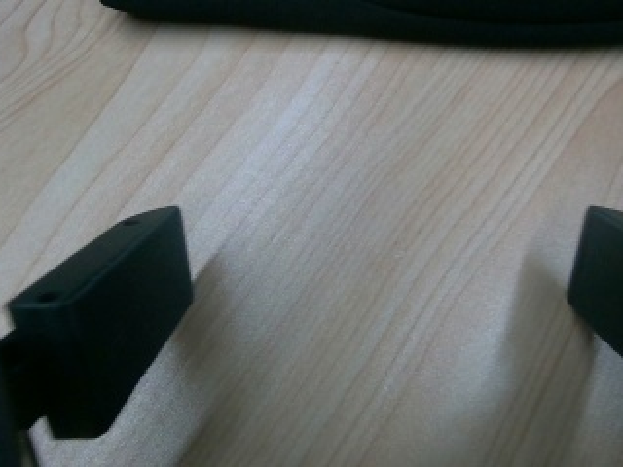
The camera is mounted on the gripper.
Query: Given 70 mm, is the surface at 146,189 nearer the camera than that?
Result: No.
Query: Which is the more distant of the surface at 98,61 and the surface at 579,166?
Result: surface at 98,61
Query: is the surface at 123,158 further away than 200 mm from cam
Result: No.
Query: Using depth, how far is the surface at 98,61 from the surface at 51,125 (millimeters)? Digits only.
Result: 24
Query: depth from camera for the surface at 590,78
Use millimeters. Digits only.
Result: 116
